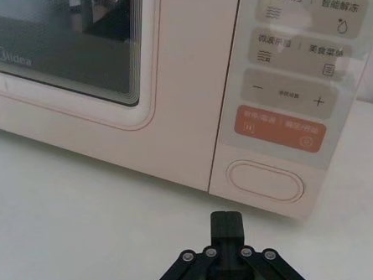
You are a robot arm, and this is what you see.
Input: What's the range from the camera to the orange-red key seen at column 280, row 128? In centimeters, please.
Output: Its depth is about 22 centimeters.
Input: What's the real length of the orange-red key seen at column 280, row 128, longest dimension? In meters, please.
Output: I'd say 0.06 meters.
